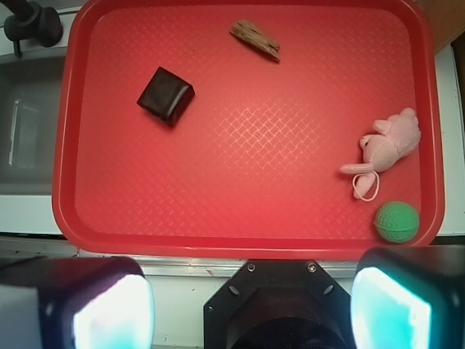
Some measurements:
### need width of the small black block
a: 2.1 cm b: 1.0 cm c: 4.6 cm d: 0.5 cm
c

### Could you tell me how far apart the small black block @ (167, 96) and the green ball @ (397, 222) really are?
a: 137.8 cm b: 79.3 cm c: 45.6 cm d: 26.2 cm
d

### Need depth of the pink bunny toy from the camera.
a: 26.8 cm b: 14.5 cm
a

